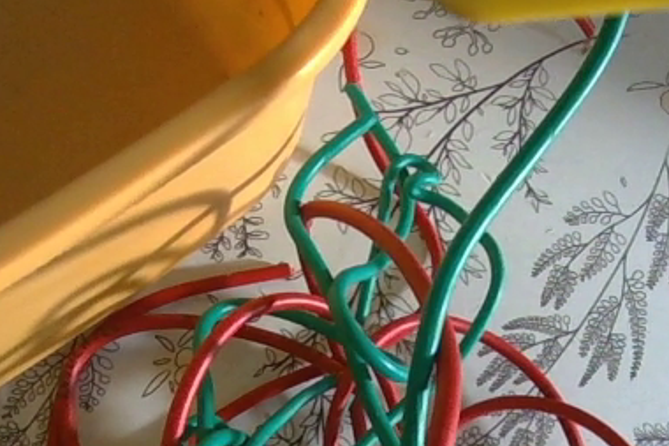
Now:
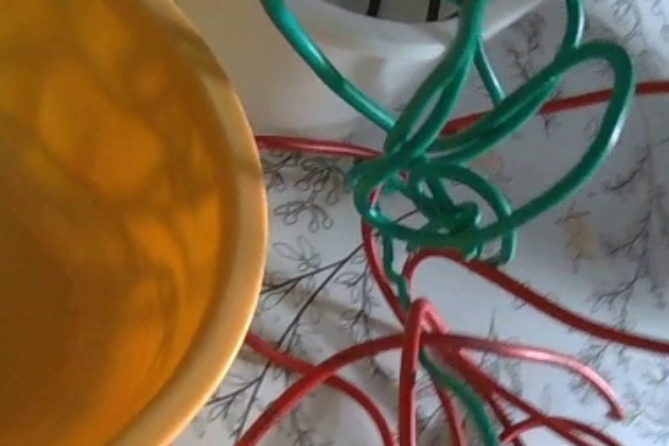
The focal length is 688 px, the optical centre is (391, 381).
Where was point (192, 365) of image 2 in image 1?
[298, 33]
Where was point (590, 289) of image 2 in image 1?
out of view
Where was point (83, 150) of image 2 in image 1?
out of view
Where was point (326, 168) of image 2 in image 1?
out of view
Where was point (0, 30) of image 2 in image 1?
out of view
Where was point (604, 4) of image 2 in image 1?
out of view
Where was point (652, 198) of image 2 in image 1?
out of view
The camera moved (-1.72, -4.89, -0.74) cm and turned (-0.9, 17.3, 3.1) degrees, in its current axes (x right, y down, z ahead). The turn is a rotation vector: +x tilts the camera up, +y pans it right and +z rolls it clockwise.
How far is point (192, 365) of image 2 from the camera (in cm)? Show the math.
Match in image 1: (298, 33)
Lens distortion: small
With the camera's turn undone = (298, 33) rotated by (0.9, -17.3, -3.1) degrees = (46, -4)
Parallax in y = -4 − 365 = -369 px
Pixels from centre = -4 − 381 = -385 px
Depth = (focal length × move down − pixels from centre × move ahead) / parallax = (688 × (-4.89) − (-385) × (-0.74)) / (-369) = (-3364.32 − 284.9) / (-369) = -3649.22 / (-369) = 9.9 cm
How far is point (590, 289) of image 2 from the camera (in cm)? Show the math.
Match in image 1: out of view, so can't triangulate
Estimated depth ≈ 22.8 cm
